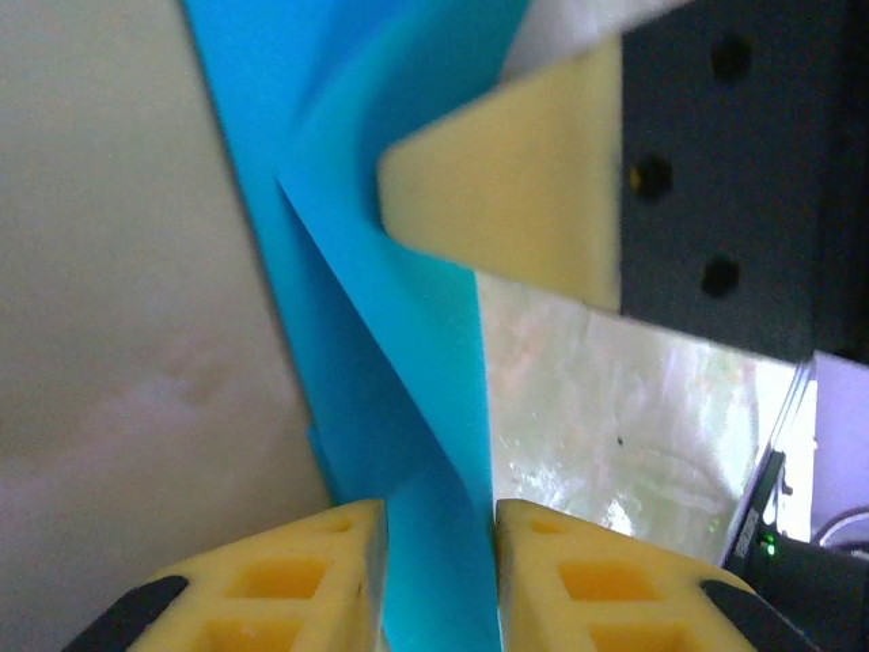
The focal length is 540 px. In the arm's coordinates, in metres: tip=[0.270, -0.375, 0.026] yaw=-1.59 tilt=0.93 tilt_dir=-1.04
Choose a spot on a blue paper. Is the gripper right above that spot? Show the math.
Blue paper: pixel (399, 414)
Going straight down, the gripper lands at: (408, 481)
Error right in the image: about -0.001 m
Error up in the image: about 0.013 m
Image right, in the arm's axes = (cos(yaw), sin(yaw)) = (cos(-1.59), sin(-1.59)) = (-0.019, -1.000)
Image up, in the arm's axes = (-sin(yaw), cos(yaw)) = (1.000, -0.019)
Move = error right * image right + error up * image up = -0.001 * (-0.019, -1.000) + 0.013 * (1.000, -0.019) = (0.013, 0.001) m
Goal = tip + move = (0.270, -0.375) + (0.013, 0.001) = (0.283, -0.374) m
Distance to move = sqrt(0.013^2 + 0.001^2) = 0.013 m
Lined up (within 0.02 m)? 0.013 < 0.02, so yes
